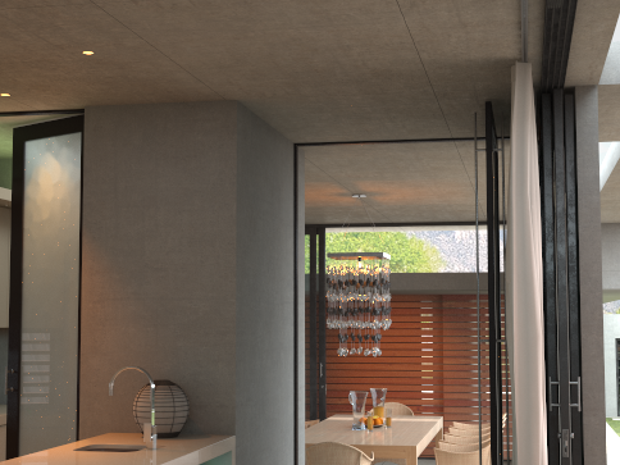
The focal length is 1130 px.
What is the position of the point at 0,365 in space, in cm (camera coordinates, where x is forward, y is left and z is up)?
(935, 257, -110)

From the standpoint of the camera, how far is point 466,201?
42.8 ft

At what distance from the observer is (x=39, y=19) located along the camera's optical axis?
5109 millimetres

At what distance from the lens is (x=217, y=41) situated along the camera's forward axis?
18.1 ft

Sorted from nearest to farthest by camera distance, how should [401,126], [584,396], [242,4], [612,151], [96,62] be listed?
[242,4]
[96,62]
[584,396]
[401,126]
[612,151]

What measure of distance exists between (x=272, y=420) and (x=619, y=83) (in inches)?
127

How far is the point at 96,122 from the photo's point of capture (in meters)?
7.15

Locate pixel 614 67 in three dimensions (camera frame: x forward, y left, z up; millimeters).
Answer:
(6577, -1760, 957)

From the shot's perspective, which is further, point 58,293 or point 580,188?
point 58,293

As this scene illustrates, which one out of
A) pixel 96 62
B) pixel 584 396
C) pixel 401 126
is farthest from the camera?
pixel 401 126

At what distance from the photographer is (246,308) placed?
23.5 ft

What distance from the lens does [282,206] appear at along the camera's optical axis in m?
8.26

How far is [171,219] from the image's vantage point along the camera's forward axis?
7009mm

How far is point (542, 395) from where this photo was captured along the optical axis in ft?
19.9

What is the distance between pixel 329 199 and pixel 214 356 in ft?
19.7

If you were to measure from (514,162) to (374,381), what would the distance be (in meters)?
13.9

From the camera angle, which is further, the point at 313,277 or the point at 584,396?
the point at 313,277

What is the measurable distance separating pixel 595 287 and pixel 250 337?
2.17 meters

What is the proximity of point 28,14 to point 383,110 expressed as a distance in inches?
115

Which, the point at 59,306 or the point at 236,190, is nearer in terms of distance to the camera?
the point at 236,190

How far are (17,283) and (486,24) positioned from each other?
4.03 meters

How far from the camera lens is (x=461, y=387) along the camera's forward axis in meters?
19.1

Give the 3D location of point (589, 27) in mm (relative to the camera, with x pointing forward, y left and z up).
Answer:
(5297, -1305, 957)
